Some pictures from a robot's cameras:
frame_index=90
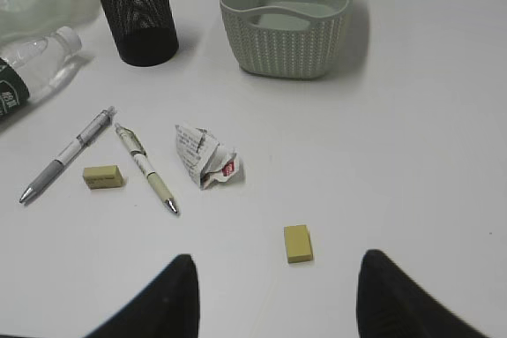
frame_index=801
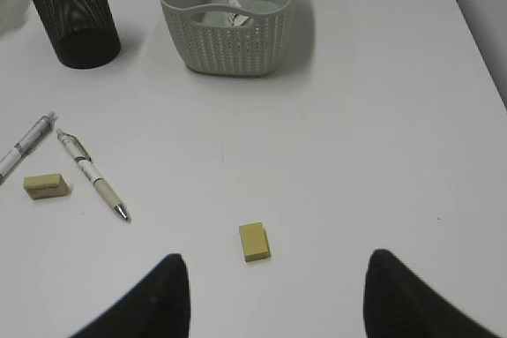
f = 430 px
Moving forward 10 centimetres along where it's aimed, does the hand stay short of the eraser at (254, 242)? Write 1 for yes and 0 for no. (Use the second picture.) 1
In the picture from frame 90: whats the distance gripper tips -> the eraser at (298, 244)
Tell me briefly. The eraser at (298, 244) is 25.6 centimetres away.
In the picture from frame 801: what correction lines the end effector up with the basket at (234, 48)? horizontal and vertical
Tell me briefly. Move the gripper 4.3 centimetres left and 2.1 centimetres up.
